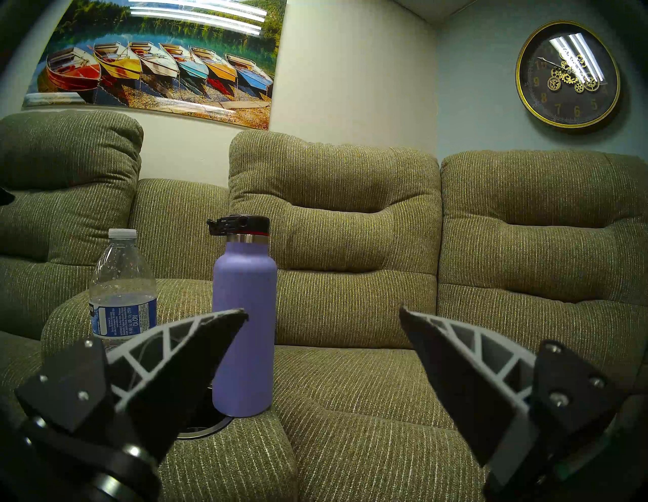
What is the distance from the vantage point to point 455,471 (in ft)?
0.769

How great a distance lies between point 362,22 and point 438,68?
2.173 feet

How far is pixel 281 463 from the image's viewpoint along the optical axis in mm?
204

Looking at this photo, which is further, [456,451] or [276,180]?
[276,180]

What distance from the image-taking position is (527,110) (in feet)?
3.476

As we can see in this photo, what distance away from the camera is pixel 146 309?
0.220 metres

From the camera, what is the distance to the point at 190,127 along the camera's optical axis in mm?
1013

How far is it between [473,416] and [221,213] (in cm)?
84.8

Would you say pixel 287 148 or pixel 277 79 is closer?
pixel 287 148

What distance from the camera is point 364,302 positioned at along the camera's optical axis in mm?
664

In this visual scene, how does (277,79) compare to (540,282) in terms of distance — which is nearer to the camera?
(540,282)

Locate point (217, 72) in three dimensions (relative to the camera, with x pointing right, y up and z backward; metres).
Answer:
(-0.474, 0.802, -1.026)

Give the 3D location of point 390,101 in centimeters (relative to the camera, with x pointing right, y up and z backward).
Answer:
(43.6, 90.4, -146.0)

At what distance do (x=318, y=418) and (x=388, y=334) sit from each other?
36.6 cm

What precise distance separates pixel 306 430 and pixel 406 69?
1.952m

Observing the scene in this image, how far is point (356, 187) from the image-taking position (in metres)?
0.784

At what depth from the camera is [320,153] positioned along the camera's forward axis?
780mm
